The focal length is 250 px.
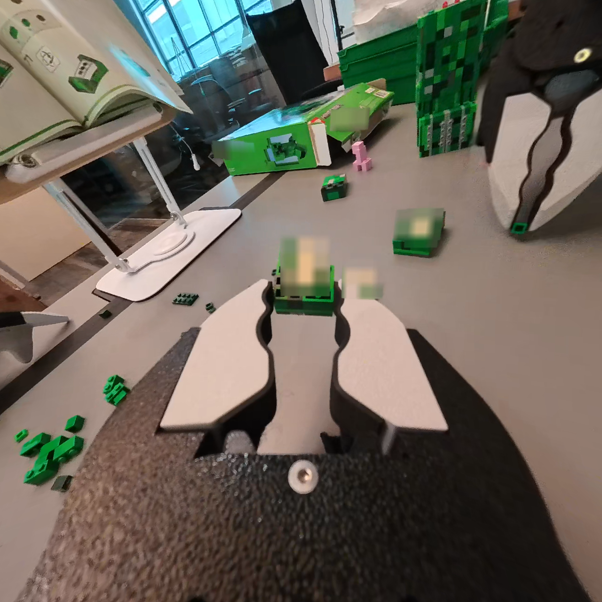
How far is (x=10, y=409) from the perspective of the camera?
10.08 inches

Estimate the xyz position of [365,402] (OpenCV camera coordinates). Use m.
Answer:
(0.017, 0.027, 0.068)

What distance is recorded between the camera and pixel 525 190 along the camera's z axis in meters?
0.251

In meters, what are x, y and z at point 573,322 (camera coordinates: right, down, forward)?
(0.164, 0.013, 0.153)

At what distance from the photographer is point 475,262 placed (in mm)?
207

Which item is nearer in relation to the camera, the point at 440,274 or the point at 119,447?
the point at 119,447

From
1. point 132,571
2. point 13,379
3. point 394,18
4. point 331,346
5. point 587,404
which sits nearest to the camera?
point 132,571

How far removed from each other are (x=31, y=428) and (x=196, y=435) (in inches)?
11.35

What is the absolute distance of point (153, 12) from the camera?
4.381 m

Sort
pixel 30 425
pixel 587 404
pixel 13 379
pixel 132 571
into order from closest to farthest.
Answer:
pixel 132 571 → pixel 587 404 → pixel 30 425 → pixel 13 379

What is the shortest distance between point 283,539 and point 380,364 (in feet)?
0.165

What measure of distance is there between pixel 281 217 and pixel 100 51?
0.848 feet

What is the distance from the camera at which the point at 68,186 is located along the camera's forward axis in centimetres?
283.0

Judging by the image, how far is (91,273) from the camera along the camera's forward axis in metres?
2.345

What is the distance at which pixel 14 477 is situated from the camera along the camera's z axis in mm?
197

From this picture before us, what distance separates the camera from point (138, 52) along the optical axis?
34.9 centimetres

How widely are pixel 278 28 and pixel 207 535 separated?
1745 millimetres

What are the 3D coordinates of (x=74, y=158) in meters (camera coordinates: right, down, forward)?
(-0.246, -0.155, 0.274)

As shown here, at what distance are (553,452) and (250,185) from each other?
1.849ft

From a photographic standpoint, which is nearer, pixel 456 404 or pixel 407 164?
pixel 456 404

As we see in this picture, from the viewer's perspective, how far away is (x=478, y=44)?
291mm

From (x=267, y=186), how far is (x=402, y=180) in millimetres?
259

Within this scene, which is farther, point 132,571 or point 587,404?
point 587,404
